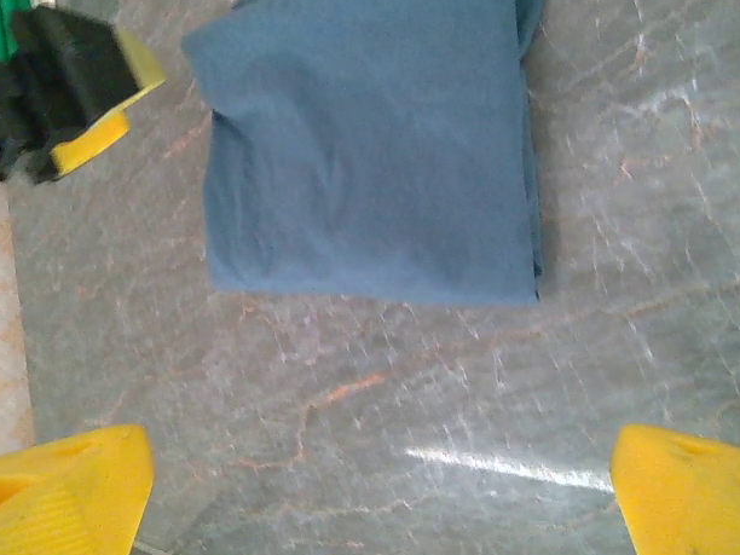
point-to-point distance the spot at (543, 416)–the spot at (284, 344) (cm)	19.4
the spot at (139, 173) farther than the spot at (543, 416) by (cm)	19.6
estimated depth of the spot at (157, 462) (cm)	47.7
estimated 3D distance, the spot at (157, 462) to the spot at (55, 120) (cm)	35.9
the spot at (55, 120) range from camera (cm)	24.1
